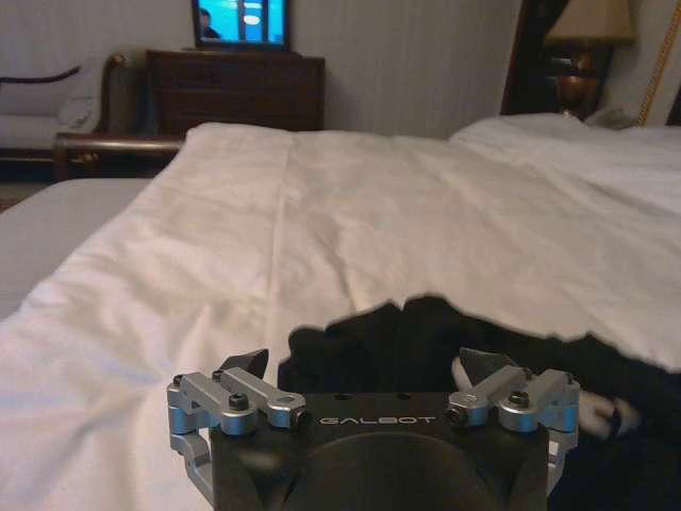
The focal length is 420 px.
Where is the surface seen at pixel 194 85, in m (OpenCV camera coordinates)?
(-0.953, -1.127, 2.703)

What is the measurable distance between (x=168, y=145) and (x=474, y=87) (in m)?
2.69

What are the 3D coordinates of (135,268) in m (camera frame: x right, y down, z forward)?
(-0.257, 0.011, 0.522)

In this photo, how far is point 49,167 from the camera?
2.97 metres

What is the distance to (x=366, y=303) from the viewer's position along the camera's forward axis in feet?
1.60

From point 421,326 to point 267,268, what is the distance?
0.872 feet

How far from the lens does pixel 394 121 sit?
3.41m

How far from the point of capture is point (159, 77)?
2653mm

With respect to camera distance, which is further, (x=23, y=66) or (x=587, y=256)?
(x=23, y=66)

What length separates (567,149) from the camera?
111.7 centimetres

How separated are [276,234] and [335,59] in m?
2.95

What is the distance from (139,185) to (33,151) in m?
1.69

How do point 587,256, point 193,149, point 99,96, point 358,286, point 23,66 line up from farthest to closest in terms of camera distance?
1. point 23,66
2. point 99,96
3. point 193,149
4. point 587,256
5. point 358,286

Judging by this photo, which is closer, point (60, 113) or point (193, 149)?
point (193, 149)

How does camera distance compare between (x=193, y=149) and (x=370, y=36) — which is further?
(x=370, y=36)

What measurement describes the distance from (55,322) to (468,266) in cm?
49.7

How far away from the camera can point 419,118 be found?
343.0 cm

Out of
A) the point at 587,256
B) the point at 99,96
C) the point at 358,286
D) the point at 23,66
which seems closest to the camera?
the point at 358,286

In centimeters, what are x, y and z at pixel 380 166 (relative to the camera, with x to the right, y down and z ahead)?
(9.7, -23.4, 105.3)

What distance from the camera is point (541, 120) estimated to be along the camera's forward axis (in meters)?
1.57

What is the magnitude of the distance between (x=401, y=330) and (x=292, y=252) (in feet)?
0.92

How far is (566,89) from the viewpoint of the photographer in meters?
2.24

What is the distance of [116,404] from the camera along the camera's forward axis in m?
0.33
